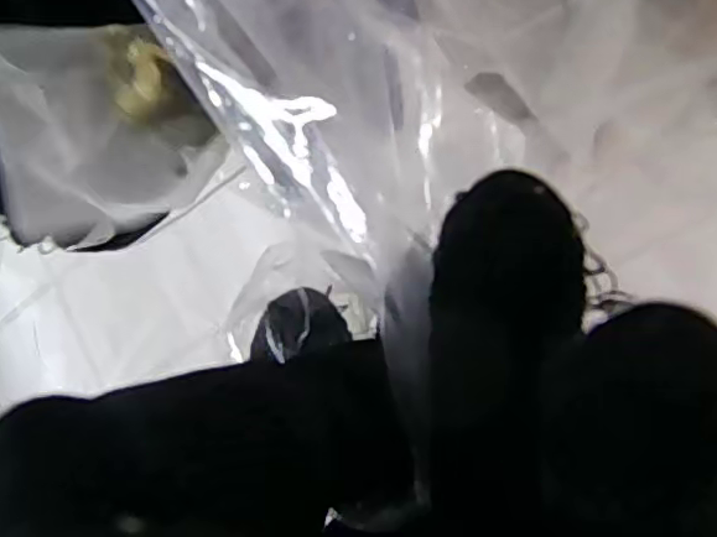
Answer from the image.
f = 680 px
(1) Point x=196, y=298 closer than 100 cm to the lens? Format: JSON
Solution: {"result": true}
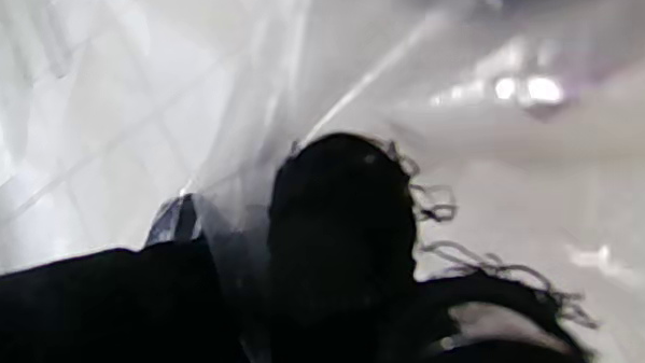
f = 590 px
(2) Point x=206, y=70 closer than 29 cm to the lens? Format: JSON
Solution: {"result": false}
